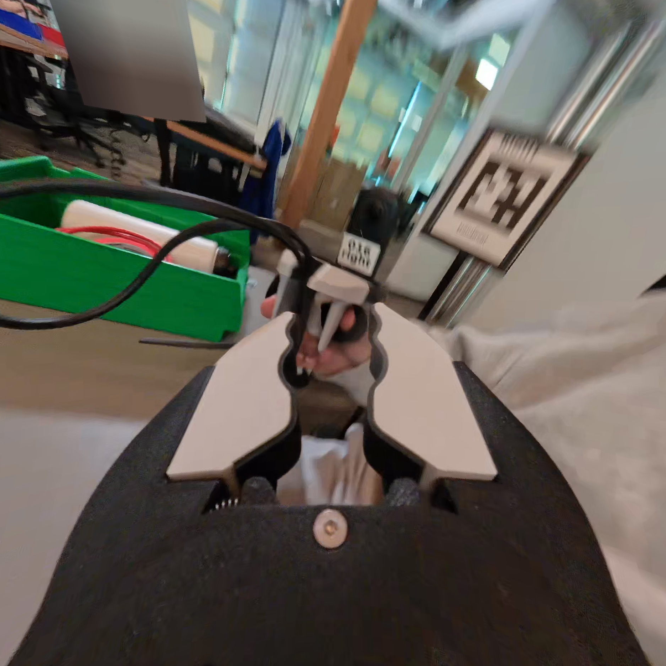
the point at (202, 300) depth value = 341 mm.
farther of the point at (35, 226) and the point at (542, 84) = The point at (542, 84).
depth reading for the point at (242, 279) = 452 mm.
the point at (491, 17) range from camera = 2610 mm.
